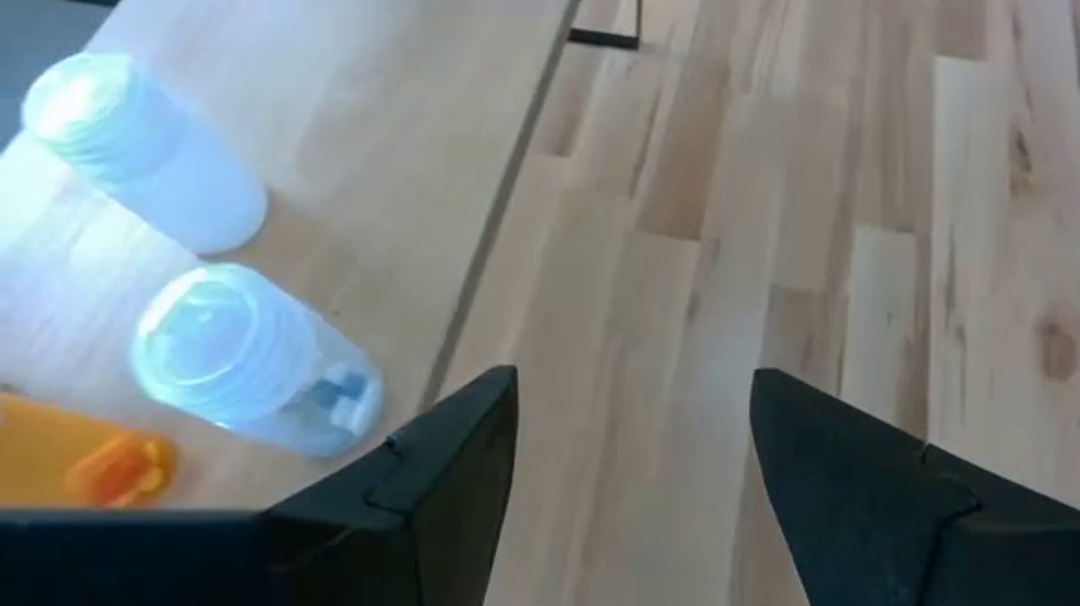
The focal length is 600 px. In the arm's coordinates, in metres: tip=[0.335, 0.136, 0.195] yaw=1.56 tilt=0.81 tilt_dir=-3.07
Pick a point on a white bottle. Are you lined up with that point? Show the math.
White bottle: at (103, 116)
Where the gripper would land if lowered vertically: (649, 516)
Error right in the picture ≈ -0.136 m
Error up in the picture ≈ 0.076 m
Picture right, in the arm's axes = (cos(yaw), sin(yaw)) = (cos(1.56), sin(1.56)) = (0.011, 1.000)
Picture up, in the arm's axes = (-sin(yaw), cos(yaw)) = (-1.000, 0.011)
Move = error right · picture right + error up · picture up = -0.136 · (0.011, 1.000) + 0.076 · (-1.000, 0.011) = (-0.077, -0.135) m
New position = tip + move = (0.335, 0.136) + (-0.077, -0.135) = (0.258, 0.001) m
Distance to move = √((-0.077)² + (-0.135)²) = 0.155 m
Lined up (within 0.02 m)? 0.155 ≥ 0.02, so no
